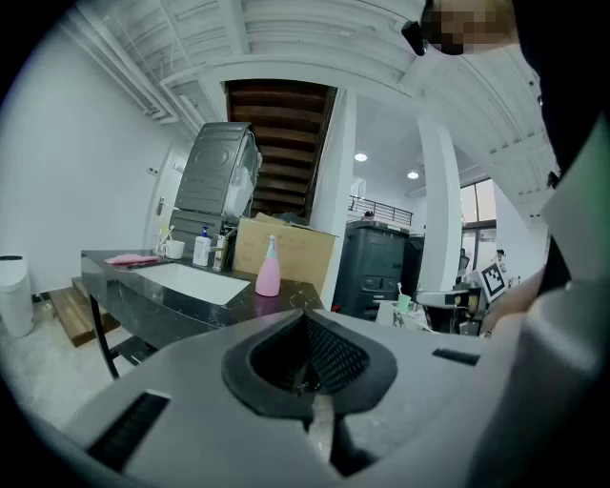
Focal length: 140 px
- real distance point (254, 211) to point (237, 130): 190 centimetres.
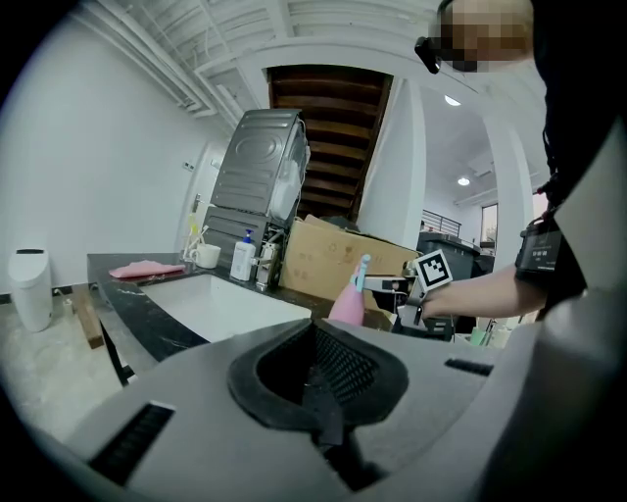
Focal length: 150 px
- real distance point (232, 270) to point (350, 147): 197 centimetres.
